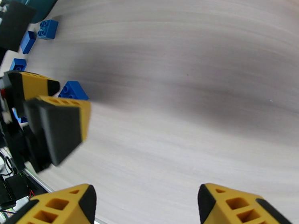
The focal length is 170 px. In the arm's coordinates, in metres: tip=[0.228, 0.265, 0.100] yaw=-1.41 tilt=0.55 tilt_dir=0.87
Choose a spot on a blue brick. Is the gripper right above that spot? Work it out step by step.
Blue brick: pixel (73, 90)
Going straight down, the gripper lands at: (184, 150)
Error right in the picture ≈ -0.130 m
Error up in the picture ≈ 0.066 m
Picture right, in the arm's axes = (cos(yaw), sin(yaw)) = (cos(-1.41), sin(-1.41)) = (0.160, -0.987)
Picture up, in the arm's axes = (-sin(yaw), cos(yaw)) = (0.987, 0.160)
Move = error right × picture right + error up × picture up = -0.130 × (0.160, -0.987) + 0.066 × (0.987, 0.160) = (0.044, 0.139) m
New position = tip + move = (0.228, 0.265) + (0.044, 0.139) = (0.272, 0.404) m
Length of the move = √(0.044² + 0.139²) = 0.146 m
Lined up (within 0.02 m)? 0.146 ≥ 0.02, so no
